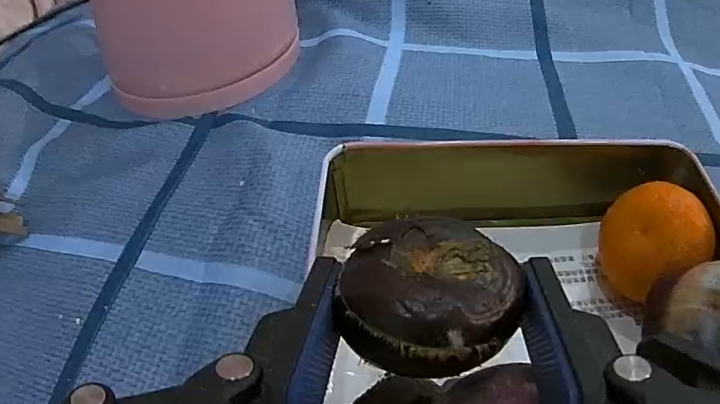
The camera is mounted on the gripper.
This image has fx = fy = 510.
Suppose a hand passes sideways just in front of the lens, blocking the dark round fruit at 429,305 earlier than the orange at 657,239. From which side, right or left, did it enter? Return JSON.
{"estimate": "left"}
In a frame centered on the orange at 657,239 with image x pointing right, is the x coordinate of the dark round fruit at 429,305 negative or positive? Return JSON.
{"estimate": "negative"}
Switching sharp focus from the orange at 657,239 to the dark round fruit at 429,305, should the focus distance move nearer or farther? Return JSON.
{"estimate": "nearer"}
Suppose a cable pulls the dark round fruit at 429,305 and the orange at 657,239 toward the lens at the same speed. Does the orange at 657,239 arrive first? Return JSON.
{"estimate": "no"}
